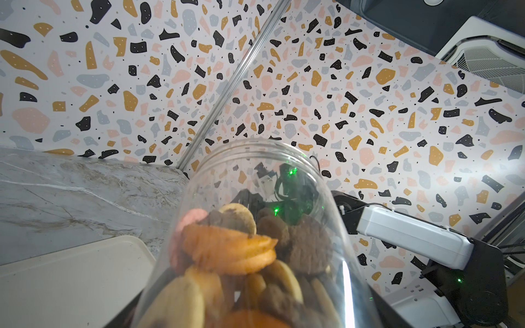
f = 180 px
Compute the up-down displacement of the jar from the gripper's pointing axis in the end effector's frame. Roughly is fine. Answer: up: 4 cm
